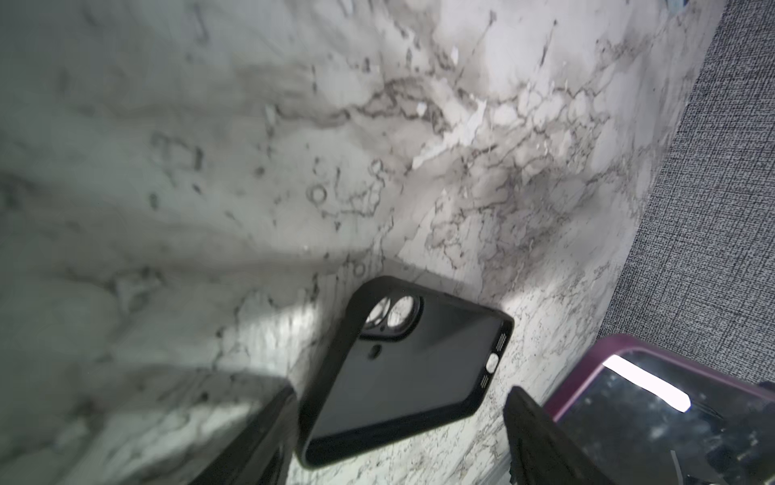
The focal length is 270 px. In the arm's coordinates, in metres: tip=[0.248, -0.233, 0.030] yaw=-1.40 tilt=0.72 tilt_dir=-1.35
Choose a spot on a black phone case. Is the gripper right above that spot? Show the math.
Black phone case: pixel (380, 351)
Going straight down, the gripper lands at: (355, 361)
Offset right in the image ≈ 0.013 m
Offset up in the image ≈ -0.002 m
Image right, in the arm's axes = (cos(yaw), sin(yaw)) = (cos(-1.40), sin(-1.40)) = (0.170, -0.985)
Image up, in the arm's axes = (-sin(yaw), cos(yaw)) = (0.985, 0.170)
Move = offset right × image right + offset up × image up = 0.013 × (0.170, -0.985) + (-0.002) × (0.985, 0.170) = (0.000, -0.013) m
Target = tip + move = (0.248, -0.233) + (0.000, -0.013) = (0.248, -0.246) m
Length of the move = √(0.000² + (-0.013)²) = 0.013 m
Lined up (within 0.02 m)? 0.013 < 0.02, so yes
